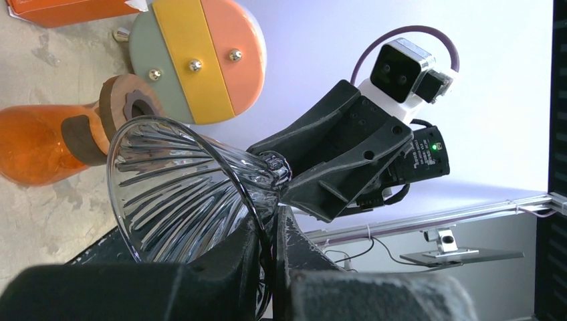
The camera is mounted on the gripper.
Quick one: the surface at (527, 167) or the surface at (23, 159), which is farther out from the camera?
surface at (527, 167)
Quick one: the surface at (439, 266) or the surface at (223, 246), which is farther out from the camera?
surface at (439, 266)
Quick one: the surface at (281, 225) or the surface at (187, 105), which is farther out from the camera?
surface at (187, 105)
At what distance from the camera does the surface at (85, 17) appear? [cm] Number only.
36.1
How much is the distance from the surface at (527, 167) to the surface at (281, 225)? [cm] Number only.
92.0
